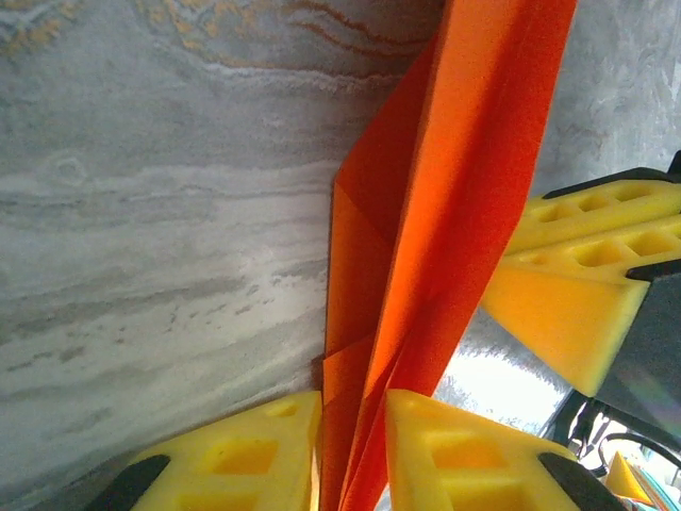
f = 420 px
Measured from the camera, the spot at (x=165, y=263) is 2.6 in away.
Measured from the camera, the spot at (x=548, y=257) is 4.4 in away.
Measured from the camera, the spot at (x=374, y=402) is 3.9 in away.
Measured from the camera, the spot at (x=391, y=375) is 4.1 in away.
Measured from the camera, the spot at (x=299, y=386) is 3.8 in away.
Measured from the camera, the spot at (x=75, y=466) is 2.5 in away.
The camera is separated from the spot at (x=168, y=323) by 2.7 in.
